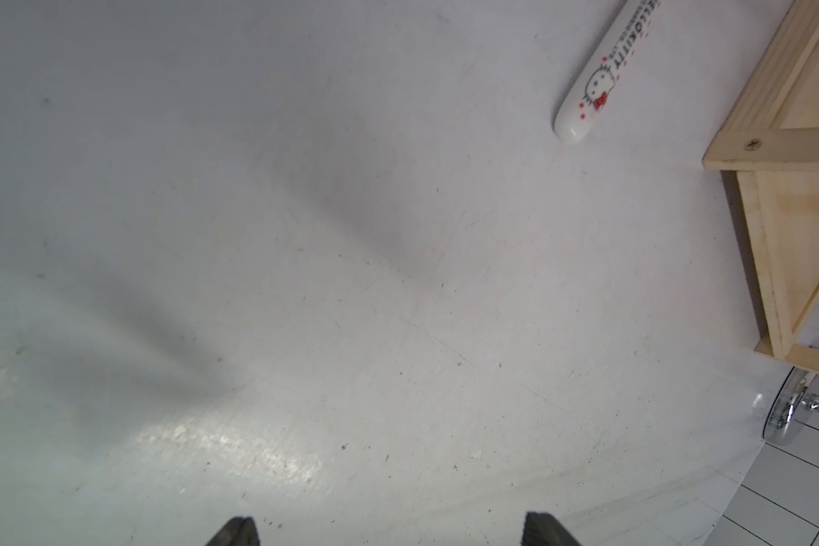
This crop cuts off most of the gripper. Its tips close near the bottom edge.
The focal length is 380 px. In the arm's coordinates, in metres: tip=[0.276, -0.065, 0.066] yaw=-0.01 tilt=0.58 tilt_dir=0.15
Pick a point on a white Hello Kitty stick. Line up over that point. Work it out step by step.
White Hello Kitty stick: pixel (597, 80)
Going straight down, the gripper lands at: (302, 418)
Offset right in the image ~ 0.130 m
Offset up in the image ~ 0.108 m
Image right, in the arm's axes = (cos(yaw), sin(yaw)) = (cos(-0.01), sin(-0.01)) = (1.000, -0.010)
Image up, in the arm's axes = (-sin(yaw), cos(yaw)) = (0.010, 1.000)
Move = offset right * image right + offset up * image up = 0.130 * (1.000, -0.010) + 0.108 * (0.010, 1.000) = (0.131, 0.107) m
Goal = tip + move = (0.276, -0.065) + (0.131, 0.107) = (0.407, 0.042) m
Length of the move = sqrt(0.131**2 + 0.107**2) = 0.169 m
Lined up before moving (within 0.02 m)? 0.169 >= 0.02, so no
